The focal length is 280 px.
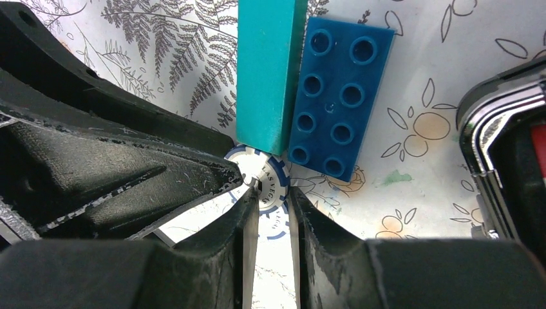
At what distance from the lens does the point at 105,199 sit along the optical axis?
11.4cm

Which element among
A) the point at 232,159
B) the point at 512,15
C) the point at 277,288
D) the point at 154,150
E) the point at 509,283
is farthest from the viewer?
the point at 277,288

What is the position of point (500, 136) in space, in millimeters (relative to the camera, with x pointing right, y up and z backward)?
(56, 5, -69)

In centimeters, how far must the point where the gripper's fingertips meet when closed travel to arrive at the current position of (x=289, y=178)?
1.1

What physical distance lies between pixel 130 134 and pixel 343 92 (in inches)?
3.37

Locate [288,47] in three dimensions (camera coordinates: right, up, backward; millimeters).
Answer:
(5, 43, -108)

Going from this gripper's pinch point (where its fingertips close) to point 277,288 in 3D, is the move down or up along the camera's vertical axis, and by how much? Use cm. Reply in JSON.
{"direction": "down", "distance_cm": 7.4}

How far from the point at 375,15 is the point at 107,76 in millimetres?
177

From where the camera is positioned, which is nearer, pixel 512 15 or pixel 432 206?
pixel 512 15

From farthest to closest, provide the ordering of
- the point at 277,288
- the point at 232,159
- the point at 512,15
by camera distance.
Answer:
the point at 277,288 > the point at 232,159 > the point at 512,15

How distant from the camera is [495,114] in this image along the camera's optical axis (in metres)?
0.068

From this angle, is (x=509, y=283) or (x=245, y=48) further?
(x=245, y=48)

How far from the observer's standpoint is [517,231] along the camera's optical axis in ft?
0.242

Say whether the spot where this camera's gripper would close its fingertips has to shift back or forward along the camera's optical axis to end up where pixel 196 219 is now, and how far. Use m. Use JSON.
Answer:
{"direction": "forward", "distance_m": 0.061}

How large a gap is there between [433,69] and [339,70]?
33 mm

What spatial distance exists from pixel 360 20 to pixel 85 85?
0.401 feet

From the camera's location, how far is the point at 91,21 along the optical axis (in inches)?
6.95

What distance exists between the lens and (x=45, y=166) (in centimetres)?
10.7

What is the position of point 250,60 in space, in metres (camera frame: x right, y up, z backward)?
(-0.011, 0.041, -0.119)

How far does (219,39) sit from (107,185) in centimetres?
8.4

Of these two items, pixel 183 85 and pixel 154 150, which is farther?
pixel 183 85

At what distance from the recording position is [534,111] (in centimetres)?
6.5

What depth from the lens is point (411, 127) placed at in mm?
111

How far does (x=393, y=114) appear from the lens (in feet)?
0.368

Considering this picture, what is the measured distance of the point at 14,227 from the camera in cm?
10.2

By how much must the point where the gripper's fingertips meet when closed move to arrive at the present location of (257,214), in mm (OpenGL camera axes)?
(-8, -10, 11)

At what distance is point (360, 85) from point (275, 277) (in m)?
0.146
